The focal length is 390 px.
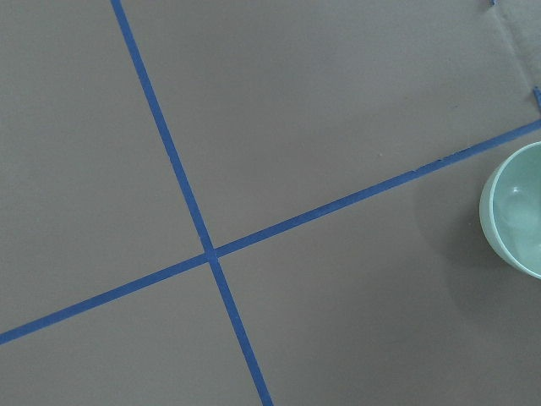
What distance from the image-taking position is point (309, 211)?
16.36 inches

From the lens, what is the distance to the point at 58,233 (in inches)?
15.87

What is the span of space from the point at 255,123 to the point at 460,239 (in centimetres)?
25.1

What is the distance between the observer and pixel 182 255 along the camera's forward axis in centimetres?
40.5

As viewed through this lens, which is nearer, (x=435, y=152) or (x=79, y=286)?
(x=79, y=286)

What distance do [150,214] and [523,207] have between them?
1.296 ft

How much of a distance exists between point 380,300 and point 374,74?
0.244m

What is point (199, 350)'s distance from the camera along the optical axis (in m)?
0.396

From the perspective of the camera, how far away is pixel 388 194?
1.379ft

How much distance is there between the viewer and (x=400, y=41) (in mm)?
438

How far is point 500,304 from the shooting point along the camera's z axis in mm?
413

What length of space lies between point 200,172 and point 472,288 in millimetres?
312

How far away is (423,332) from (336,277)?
4.18 inches

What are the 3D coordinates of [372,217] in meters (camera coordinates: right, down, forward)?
(0.108, 0.013, 0.417)

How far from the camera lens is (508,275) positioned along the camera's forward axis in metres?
0.416

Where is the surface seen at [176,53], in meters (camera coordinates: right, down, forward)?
(-0.103, -0.165, 0.427)

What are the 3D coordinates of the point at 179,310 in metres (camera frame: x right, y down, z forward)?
(-0.093, 0.107, 0.400)

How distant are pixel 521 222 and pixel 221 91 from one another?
1.149 ft

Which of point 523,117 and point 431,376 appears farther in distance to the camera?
point 523,117

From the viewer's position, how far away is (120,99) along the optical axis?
420 mm
